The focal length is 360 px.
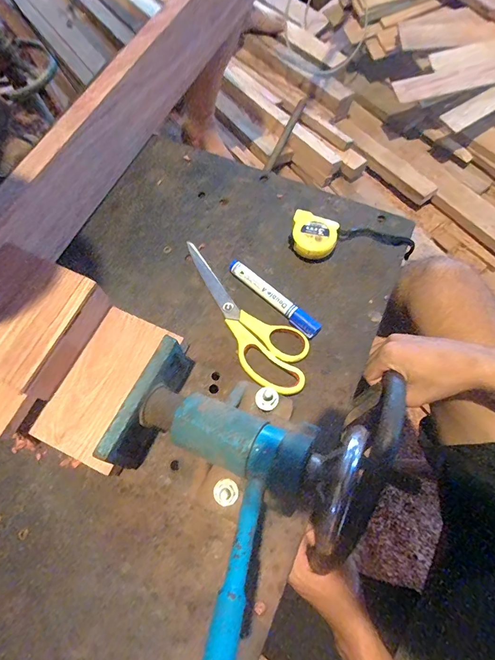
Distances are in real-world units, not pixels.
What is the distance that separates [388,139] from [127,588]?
1.487 m

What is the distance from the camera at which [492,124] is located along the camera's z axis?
1246 mm

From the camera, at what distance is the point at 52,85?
4.133ft

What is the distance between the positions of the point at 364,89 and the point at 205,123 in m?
0.623

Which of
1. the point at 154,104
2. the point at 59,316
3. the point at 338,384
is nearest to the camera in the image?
the point at 59,316

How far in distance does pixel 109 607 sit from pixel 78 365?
0.235m

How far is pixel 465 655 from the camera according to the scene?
37.8 cm

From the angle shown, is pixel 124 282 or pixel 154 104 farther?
pixel 154 104

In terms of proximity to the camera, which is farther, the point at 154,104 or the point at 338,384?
the point at 154,104

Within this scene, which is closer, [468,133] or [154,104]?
[154,104]

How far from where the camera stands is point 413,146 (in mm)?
1258

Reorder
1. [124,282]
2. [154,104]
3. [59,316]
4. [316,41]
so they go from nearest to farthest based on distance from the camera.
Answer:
[59,316] → [124,282] → [154,104] → [316,41]

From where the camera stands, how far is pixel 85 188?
18.54 inches

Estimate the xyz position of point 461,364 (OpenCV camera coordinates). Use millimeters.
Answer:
(229, 37, 381)

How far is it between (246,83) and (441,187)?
2.573 feet

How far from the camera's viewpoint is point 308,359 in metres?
0.412

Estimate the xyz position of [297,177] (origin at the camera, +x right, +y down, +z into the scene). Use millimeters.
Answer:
(169, -517, 1217)

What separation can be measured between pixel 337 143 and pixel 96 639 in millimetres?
1321

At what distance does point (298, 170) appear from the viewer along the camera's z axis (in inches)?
47.82

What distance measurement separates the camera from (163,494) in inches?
14.40

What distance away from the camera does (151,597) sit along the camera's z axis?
0.333 metres

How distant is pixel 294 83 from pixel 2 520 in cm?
143.1

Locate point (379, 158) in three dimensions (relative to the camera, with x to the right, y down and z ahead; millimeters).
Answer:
(438, -567, 1187)
